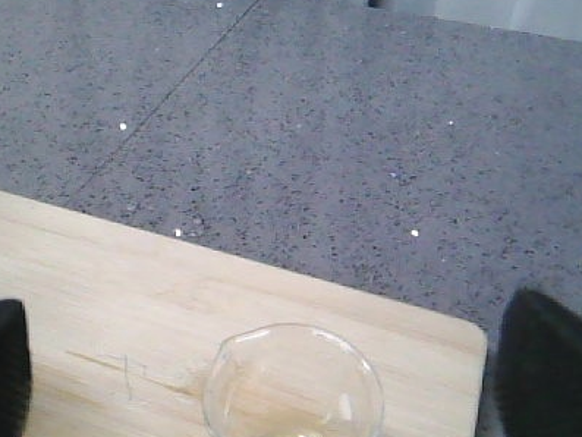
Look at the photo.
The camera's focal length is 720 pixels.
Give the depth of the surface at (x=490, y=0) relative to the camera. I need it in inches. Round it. About 22in
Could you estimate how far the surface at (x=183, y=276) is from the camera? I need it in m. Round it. About 0.31m
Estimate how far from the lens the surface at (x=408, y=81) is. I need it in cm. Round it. About 48cm
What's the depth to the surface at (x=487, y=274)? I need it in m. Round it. About 0.35m
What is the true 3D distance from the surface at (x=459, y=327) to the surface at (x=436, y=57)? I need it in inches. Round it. About 10in
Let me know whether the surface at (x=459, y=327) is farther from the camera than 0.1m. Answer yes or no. Yes
